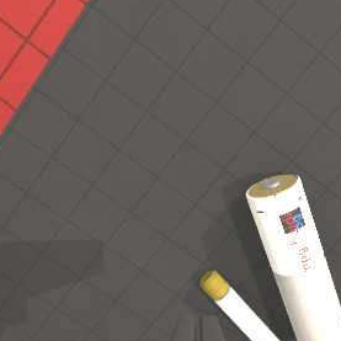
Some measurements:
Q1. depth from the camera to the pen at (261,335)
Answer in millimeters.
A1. roughly 172 millimeters

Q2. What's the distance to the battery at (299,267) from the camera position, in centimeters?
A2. roughly 15.2 centimeters

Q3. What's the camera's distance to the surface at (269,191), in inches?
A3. roughly 5.9 inches

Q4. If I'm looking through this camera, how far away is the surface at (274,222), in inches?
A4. roughly 5.8 inches

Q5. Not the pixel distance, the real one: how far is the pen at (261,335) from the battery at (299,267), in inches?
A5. roughly 1.4 inches

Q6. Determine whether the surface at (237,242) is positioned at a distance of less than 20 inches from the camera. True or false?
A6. true

